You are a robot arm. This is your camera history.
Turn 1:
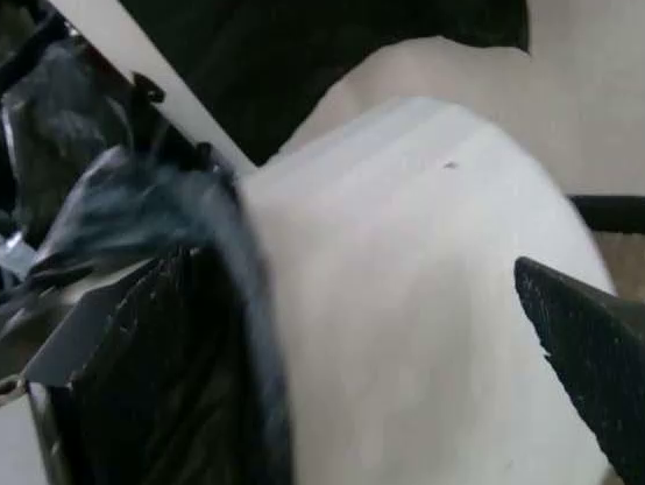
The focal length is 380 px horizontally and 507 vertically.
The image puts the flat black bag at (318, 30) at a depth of 38.4 cm.
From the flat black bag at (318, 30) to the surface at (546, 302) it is 33.2 cm.
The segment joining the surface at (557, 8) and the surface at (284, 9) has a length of 23.6 cm.
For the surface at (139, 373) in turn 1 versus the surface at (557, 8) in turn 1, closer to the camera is the surface at (139, 373) in turn 1.
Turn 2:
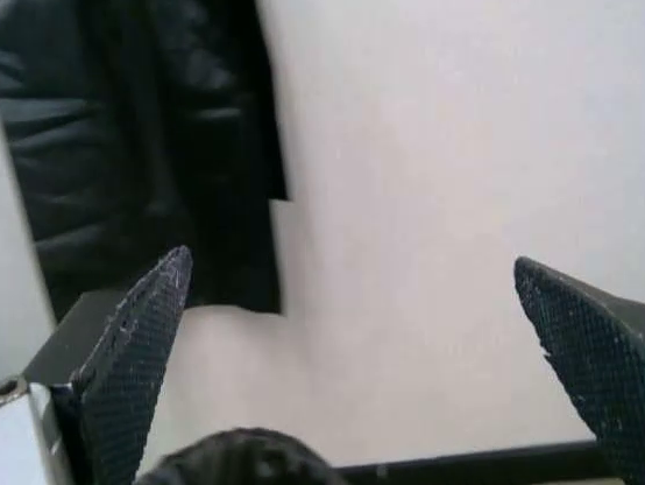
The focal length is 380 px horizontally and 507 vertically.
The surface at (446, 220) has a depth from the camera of 48.1 cm.
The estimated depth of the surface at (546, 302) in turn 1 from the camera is 10.8 cm.
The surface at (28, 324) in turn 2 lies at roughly 61.9 cm from the camera.
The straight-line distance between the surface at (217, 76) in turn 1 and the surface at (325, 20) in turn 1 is 11.7 cm.
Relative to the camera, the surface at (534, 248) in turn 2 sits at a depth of 47.8 cm.
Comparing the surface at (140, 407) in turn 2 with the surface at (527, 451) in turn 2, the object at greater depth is the surface at (527, 451) in turn 2.
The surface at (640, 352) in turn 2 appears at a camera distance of 7.6 cm.
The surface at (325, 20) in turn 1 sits 38.2 cm from the camera.
